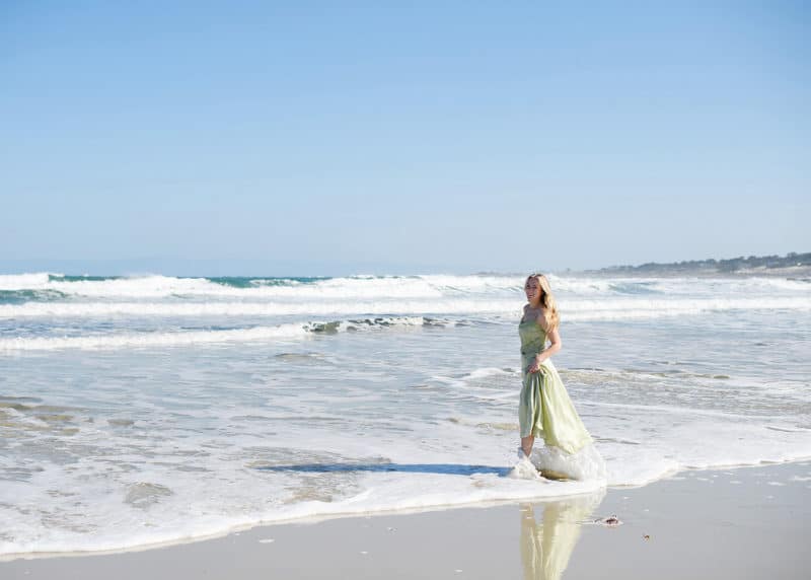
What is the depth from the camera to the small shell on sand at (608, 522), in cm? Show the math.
Opposite edges: (595, 524), (621, 520)
Real size across the line of sight ≈ 17.4 cm
Size in the image = √((621 - 595)² + (524 - 520)²) = 26 px
Focal length ≈ 830 px
Distance from the camera = focal length · real size / size in the image = 830 · 17.4 / 26 = 555.5 cm
